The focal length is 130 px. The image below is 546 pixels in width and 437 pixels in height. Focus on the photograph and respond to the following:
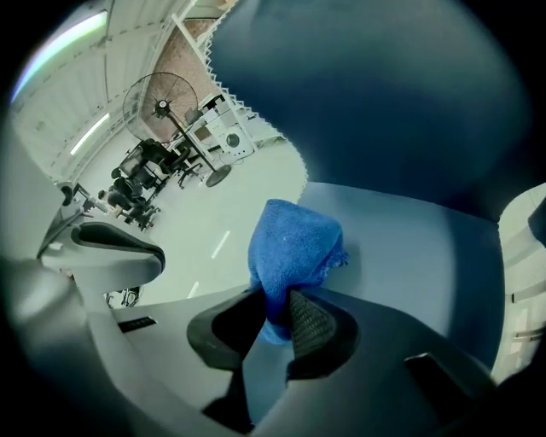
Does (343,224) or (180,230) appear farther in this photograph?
(180,230)

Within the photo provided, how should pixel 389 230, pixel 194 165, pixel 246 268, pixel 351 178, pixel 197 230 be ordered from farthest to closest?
pixel 194 165 → pixel 197 230 → pixel 246 268 → pixel 351 178 → pixel 389 230

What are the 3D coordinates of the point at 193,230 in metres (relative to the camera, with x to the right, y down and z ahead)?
(-0.816, 0.115, 1.147)

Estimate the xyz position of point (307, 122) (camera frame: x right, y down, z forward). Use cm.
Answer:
(3.8, -11.6, 13.0)

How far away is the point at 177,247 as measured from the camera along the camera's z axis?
1119mm

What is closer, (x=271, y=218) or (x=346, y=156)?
(x=271, y=218)

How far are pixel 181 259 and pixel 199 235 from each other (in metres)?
0.286

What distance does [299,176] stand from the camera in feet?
3.140

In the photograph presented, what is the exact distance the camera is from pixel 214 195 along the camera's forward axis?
1333 millimetres

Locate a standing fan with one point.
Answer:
[163,107]

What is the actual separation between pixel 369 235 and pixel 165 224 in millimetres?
2280

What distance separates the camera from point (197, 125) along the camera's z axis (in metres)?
1.864

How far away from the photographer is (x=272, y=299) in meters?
0.091

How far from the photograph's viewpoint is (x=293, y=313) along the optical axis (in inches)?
3.43

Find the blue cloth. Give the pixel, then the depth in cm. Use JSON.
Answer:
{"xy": [294, 248], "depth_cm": 10.2}

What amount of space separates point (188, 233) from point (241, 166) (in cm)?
95.5

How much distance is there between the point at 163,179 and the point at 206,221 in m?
4.456

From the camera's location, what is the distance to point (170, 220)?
1562 mm

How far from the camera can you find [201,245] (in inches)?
38.31
